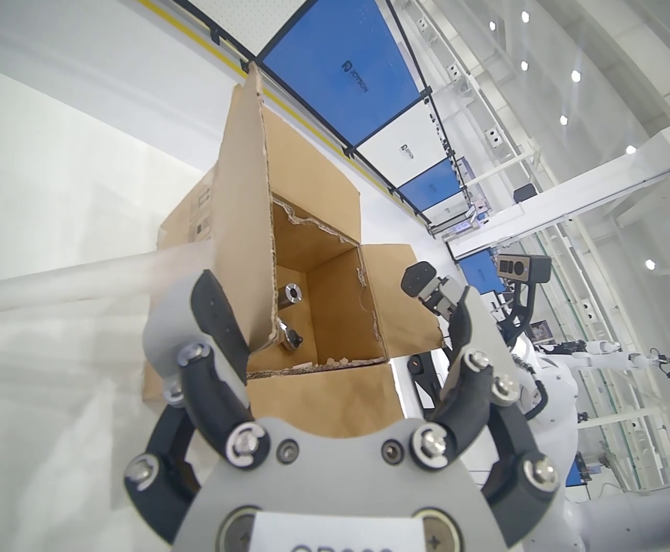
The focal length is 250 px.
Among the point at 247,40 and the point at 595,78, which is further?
the point at 595,78

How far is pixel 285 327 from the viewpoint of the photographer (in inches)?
17.45

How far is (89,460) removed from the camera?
216 millimetres

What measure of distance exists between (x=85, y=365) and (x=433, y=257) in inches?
223.92

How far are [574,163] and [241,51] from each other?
8393 millimetres

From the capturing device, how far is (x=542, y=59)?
20.579 feet

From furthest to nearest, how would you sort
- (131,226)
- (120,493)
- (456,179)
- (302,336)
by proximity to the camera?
(456,179), (302,336), (131,226), (120,493)

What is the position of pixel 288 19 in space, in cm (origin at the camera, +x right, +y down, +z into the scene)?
(-38.7, -183.4, 166.9)

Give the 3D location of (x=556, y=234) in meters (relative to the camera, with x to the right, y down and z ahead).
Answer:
(6.429, -1.251, 7.218)

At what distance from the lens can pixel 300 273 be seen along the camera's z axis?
56.9 centimetres

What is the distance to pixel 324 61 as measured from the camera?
2037 millimetres

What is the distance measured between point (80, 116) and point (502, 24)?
10705 mm

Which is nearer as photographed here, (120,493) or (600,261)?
(120,493)

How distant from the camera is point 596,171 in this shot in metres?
5.13

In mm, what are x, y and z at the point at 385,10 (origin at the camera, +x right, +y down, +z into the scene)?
(332, -2055, 1792)

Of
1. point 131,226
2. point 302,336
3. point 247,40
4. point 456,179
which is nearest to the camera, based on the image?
point 131,226

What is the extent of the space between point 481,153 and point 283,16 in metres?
7.08

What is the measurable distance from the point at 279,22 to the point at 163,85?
42.40 inches

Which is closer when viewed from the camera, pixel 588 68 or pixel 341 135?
pixel 341 135

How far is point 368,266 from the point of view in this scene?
0.51m

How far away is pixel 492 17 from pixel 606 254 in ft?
24.39

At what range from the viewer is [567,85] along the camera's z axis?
6031mm

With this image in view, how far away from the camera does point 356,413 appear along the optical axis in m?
0.31
